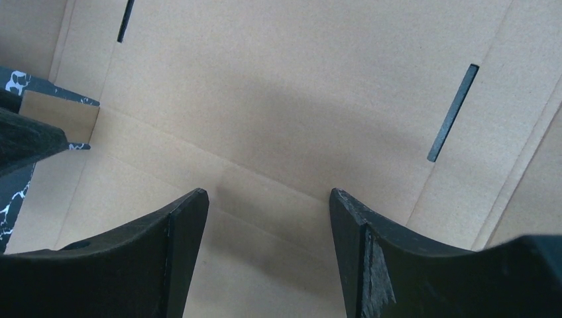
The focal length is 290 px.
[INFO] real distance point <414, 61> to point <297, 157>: 7.7 centimeters
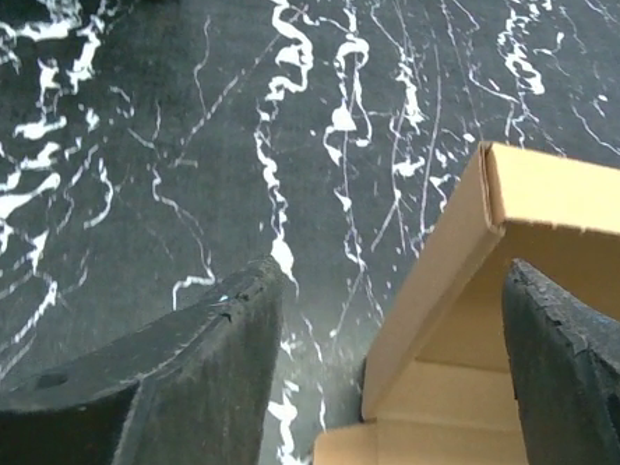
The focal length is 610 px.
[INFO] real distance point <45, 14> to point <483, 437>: 32.9 centimeters
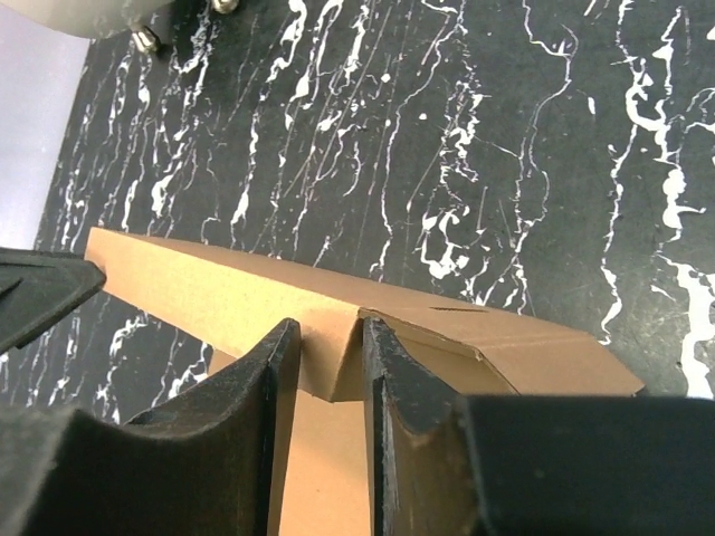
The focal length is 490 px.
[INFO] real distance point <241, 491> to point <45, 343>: 59.0 centimeters
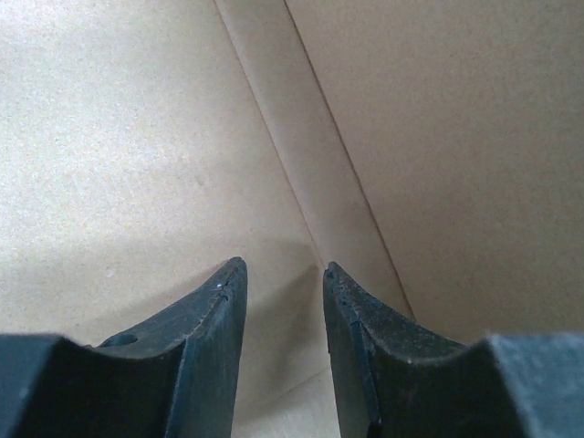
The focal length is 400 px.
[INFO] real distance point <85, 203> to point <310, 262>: 8.2 centimeters
